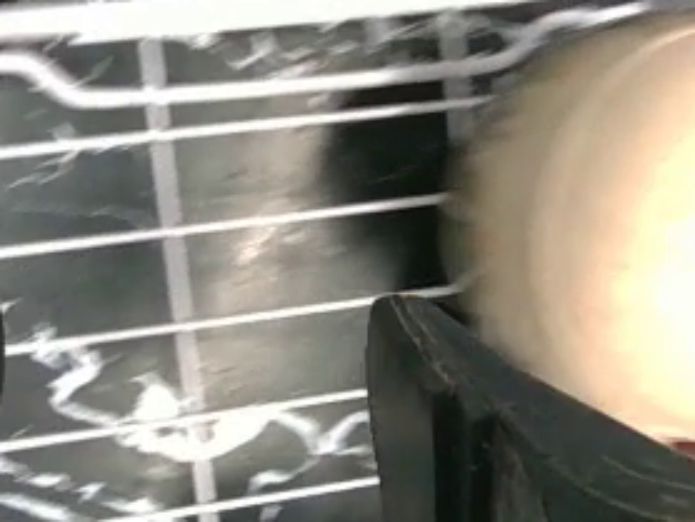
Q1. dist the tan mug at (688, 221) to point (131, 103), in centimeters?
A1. 16.8 centimeters

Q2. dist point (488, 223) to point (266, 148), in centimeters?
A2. 10.4 centimeters

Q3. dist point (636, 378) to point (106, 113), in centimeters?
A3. 17.2 centimeters

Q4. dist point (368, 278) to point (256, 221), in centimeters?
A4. 4.2 centimeters

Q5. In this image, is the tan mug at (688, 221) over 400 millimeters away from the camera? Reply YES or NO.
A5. NO

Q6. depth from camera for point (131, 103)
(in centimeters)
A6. 29.7 centimeters

